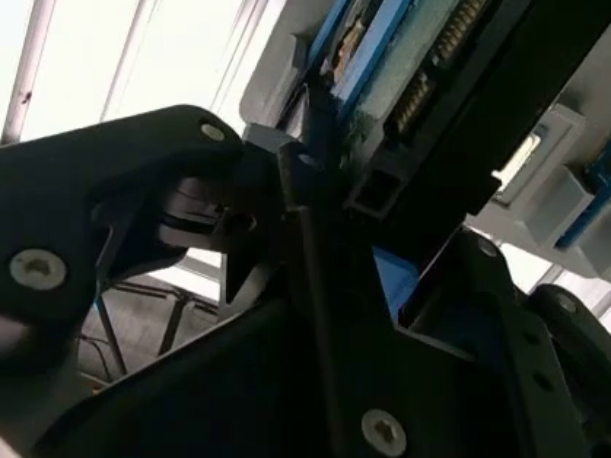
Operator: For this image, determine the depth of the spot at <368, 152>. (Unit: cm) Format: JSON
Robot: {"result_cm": 10.5}
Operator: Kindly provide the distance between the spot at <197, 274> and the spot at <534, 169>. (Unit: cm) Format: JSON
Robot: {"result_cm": 17.9}
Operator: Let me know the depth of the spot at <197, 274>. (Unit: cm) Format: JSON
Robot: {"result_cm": 31.5}
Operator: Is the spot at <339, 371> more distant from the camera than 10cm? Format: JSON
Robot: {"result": false}
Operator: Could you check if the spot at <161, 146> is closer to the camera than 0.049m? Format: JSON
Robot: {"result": false}
